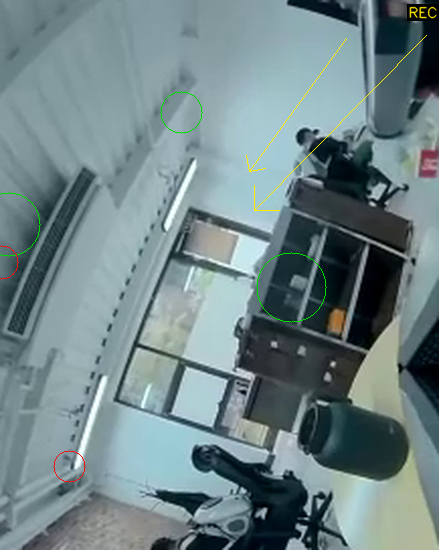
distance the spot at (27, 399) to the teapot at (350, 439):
3.1 m
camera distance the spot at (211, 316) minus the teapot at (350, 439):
4.5 m
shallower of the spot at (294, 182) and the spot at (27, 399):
the spot at (294, 182)
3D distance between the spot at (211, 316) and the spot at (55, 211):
3.1 m
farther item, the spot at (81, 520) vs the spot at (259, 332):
the spot at (81, 520)
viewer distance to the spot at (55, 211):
2.3 m
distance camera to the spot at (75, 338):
3.5 m
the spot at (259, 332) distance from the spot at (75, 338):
2.7 m
